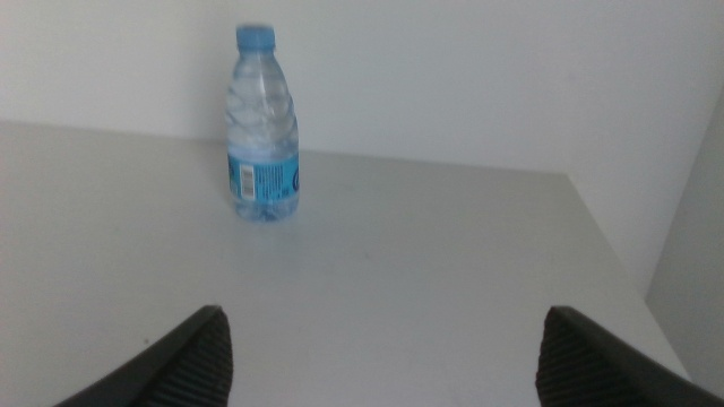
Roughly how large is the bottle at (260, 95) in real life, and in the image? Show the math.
Physical size ≈ 17.4 cm
Opposite edges: (258, 24), (266, 221)
Size in pixels = √((266 - 258)² + (221 - 24)²) = 197 px
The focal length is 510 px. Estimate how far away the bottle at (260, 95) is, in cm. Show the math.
Depth = focal length × physical size / size in pixels = 510 × 17.4 / 197 = 45.0 cm
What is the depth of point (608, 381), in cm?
9.0
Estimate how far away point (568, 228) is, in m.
0.52
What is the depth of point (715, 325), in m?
0.55
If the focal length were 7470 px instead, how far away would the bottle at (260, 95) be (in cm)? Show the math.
Depth = focal length × physical size / size in pixels = 7470 × 17.4 / 197 = 659.8 cm
